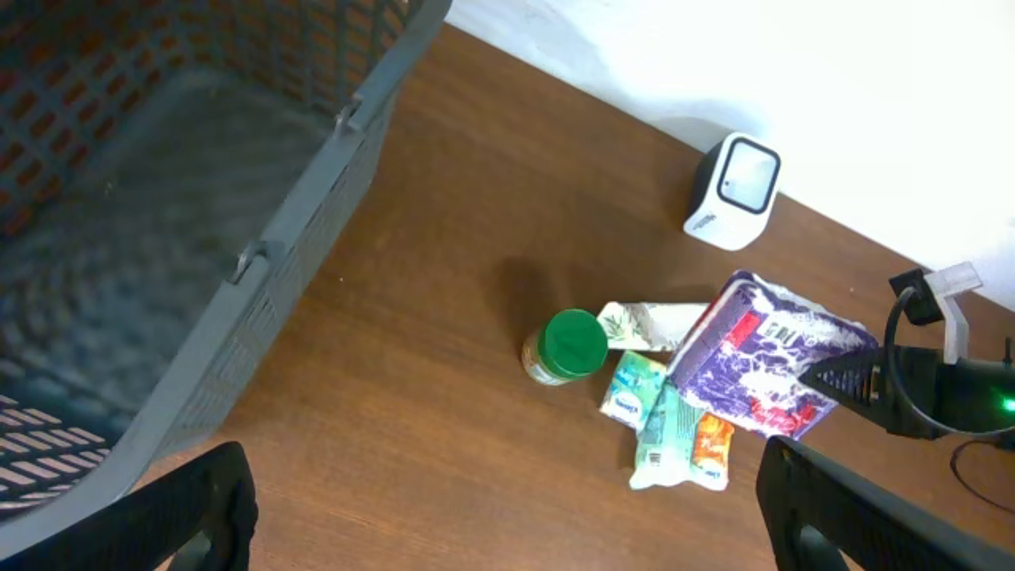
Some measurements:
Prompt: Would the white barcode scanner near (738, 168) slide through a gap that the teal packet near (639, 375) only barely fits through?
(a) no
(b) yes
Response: (a)

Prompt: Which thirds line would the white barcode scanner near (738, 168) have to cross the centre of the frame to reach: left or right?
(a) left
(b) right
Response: (a)

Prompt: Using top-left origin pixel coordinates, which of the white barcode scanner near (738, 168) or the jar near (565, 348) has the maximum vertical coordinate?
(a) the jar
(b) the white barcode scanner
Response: (a)

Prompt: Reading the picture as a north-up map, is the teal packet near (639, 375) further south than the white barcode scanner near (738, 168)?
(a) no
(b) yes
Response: (b)

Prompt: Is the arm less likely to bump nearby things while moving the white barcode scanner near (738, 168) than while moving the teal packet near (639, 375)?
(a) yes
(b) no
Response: (b)

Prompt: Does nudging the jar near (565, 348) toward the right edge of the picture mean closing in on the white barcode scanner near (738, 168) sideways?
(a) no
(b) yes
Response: (b)

